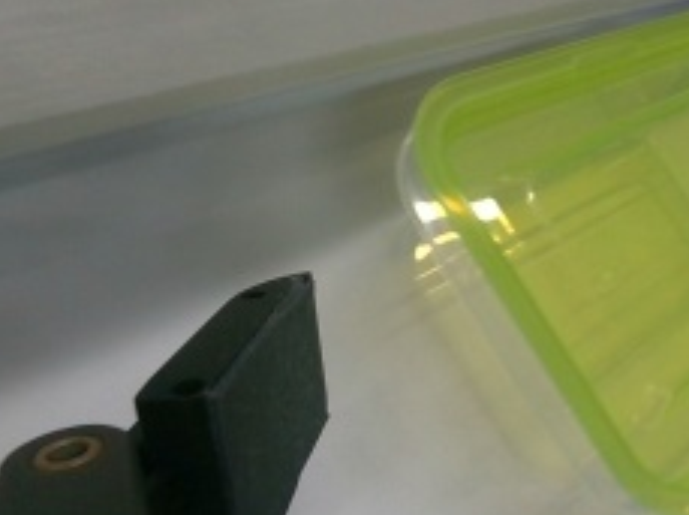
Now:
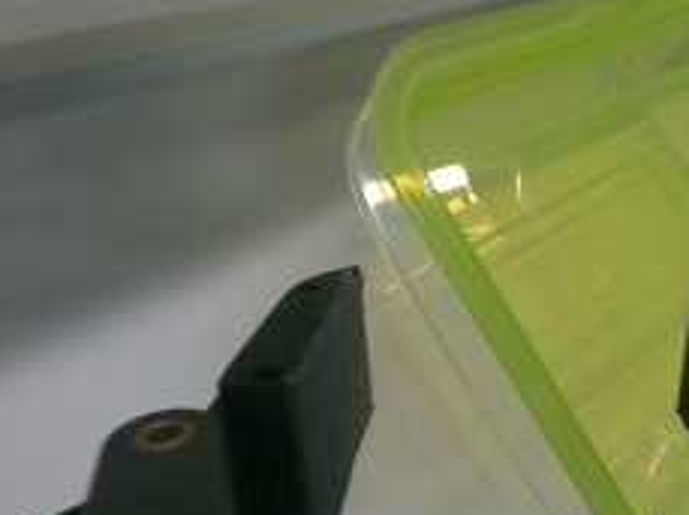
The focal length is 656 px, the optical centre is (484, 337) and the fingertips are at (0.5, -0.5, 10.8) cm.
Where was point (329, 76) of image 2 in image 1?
[375, 115]
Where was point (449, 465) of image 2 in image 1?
[476, 430]
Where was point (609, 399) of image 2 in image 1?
[619, 376]
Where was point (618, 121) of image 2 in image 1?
[616, 146]
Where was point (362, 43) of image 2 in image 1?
[402, 87]
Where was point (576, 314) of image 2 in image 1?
[587, 306]
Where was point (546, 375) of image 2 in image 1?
[566, 355]
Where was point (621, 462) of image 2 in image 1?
[631, 427]
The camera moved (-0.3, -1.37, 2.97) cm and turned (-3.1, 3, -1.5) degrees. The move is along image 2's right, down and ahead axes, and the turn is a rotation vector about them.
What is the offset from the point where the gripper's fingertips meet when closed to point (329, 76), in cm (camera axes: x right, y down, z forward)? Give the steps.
In image 1: (375, 115)
Lens distortion: small
Without the rotation = (375, 115) rotated by (3.1, -3, 1.5) degrees = (343, 69)
Disparity in x = 343 - 329 = 14 px
Pixels from centre = 343 - 484 = -141 px
Depth = (focal length * move right - pixels from centre * move ahead) / disparity = (656 * (-0.3) - (-141) * 2.97) / 14 = (-196.8 - (-418.77)) / 14 = 221.97 / 14 = 15.9 cm
Right of the camera = (x - centre x) * depth / focal length = (329 - 484) * 15.9 / 656 = -3.8 cm
Down from the camera = (y - centre y) * depth / focal length = (76 - 337) * 15.9 / 656 = -6.3 cm
Offset = (right, down, depth) - fingertips = (-3.8, -6.3, 15.9) - (0.5, -0.5, 10.8) = (-4.3, -5.8, 5.1) cm
Between the fingers? no
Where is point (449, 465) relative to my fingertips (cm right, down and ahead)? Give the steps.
In image 1: (476, 430)
Lens distortion: small
Without the rotation = (476, 430) rotated by (3.1, -3, 1.5) degrees = (440, 393)
Disparity in y = 393 - 465 = -72 px
Pixels from centre = 393 - 337 = 56 px
Depth = (focal length * move down - pixels from centre * move ahead) / disparity = (656 * (-1.37) - 56 * 2.97) / (-72) = (-898.72 - 166.32) / (-72) = -1065.04 / (-72) = 14.8 cm
Right of the camera = (x - centre x) * depth / focal length = (449 - 484) * 14.8 / 656 = -0.8 cm
Down from the camera = (y - centre y) * depth / focal length = (465 - 337) * 14.8 / 656 = 2.9 cm
Offset = (right, down, depth) - fingertips = (-0.8, 2.9, 14.8) - (0.5, -0.5, 10.8) = (-1.3, 3.4, 4.0) cm
Between the fingers? no
